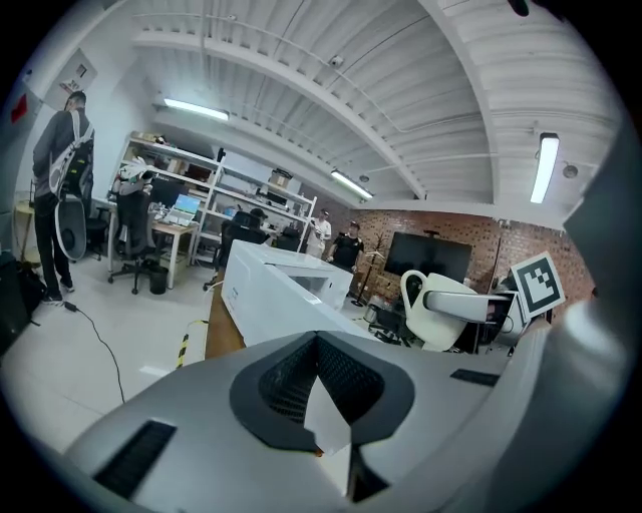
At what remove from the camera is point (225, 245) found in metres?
1.475

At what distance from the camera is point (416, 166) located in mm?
2233

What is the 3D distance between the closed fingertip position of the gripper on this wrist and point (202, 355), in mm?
1375

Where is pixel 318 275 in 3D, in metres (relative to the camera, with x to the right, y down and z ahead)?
(0.003, 0.079, 0.539)

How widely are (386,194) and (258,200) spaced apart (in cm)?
327.9

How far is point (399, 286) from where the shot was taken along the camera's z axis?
2.551 meters

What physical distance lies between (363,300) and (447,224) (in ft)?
8.061

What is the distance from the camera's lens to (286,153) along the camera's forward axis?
309.9 cm

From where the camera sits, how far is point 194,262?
221.7 centimetres

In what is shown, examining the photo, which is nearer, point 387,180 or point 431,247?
point 431,247

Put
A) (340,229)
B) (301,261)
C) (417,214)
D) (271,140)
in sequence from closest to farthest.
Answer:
(301,261)
(271,140)
(417,214)
(340,229)

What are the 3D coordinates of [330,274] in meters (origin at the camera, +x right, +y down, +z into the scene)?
(0.051, 0.084, 0.595)

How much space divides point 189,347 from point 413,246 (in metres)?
2.958

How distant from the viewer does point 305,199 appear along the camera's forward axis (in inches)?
121.27

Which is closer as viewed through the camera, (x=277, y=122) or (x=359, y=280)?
(x=277, y=122)

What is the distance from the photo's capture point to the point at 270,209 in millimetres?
3004

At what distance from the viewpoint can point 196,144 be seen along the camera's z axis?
2.612 m

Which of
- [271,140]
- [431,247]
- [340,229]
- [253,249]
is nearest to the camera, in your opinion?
[253,249]

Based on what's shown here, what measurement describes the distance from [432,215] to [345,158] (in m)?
2.201

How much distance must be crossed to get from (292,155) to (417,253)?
3288mm

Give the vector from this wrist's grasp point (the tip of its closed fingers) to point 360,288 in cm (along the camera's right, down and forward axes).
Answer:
(106.1, 82.3, 352.6)

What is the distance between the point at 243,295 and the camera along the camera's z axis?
0.404 meters

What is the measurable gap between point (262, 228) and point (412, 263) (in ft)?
8.781

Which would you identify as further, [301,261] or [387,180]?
[387,180]

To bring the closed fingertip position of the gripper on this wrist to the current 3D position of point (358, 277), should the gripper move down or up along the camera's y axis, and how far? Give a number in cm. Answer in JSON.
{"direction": "down", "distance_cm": 56.8}

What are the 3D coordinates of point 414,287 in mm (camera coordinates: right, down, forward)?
(1584, 558, 2192)

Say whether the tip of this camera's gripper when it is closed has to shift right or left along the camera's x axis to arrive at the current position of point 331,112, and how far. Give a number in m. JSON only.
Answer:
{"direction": "right", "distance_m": 0.168}
